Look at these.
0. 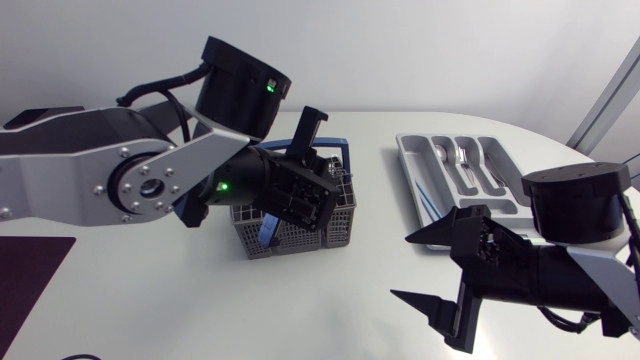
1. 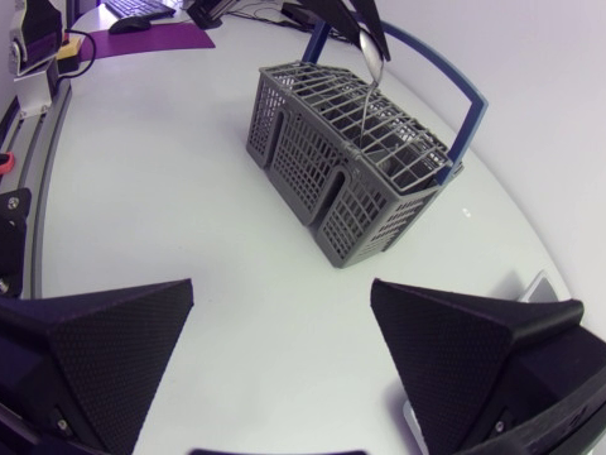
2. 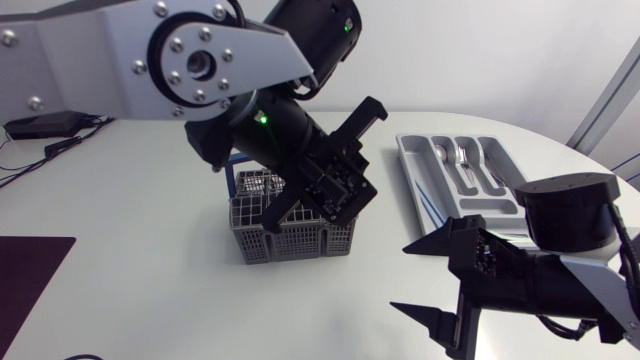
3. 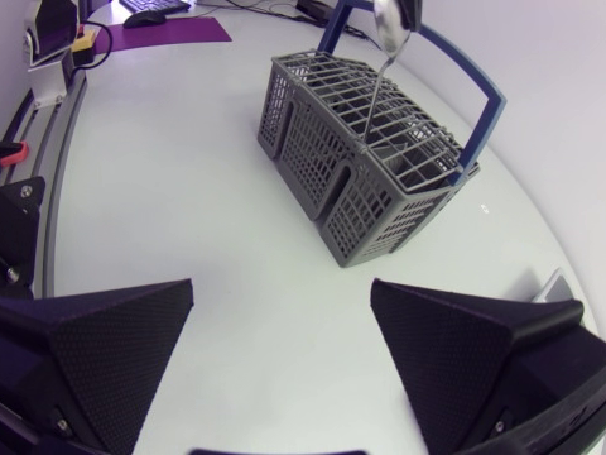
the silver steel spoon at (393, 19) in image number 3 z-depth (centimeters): 8.7
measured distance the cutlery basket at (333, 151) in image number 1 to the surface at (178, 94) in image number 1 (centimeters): 32.8
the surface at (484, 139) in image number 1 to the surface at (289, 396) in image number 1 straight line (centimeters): 74.0
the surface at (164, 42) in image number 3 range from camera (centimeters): 49.9
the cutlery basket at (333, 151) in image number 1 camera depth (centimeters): 24.8
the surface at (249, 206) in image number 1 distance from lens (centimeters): 32.0
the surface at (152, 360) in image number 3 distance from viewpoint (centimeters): 6.4
